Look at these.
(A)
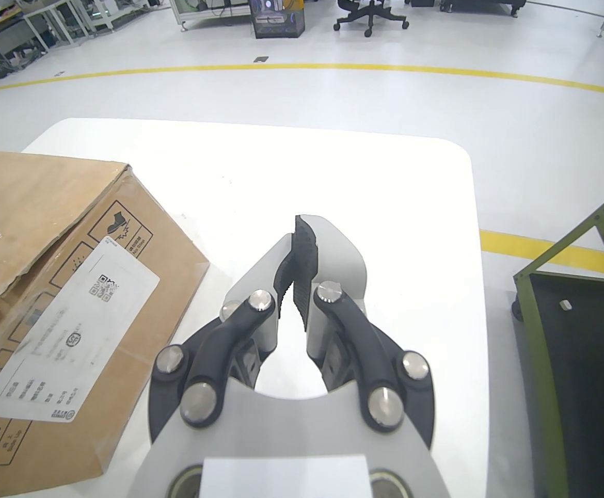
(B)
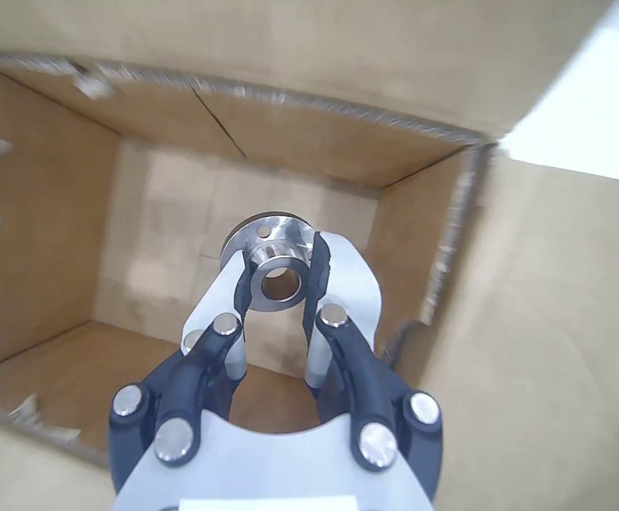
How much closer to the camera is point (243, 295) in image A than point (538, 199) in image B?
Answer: 3.1 cm
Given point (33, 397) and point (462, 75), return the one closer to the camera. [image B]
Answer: point (462, 75)
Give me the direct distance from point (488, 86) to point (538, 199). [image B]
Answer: 5.4 cm
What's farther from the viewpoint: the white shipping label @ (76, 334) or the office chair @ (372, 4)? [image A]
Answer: the office chair
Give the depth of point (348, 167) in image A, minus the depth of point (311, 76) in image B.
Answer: 26.4 cm
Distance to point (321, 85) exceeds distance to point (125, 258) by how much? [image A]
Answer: 149.5 cm
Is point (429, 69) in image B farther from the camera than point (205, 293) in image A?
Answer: nope
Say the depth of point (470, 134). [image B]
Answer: 12.7 cm
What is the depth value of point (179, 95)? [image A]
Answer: 183.9 cm
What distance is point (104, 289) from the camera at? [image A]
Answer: 18.8 cm
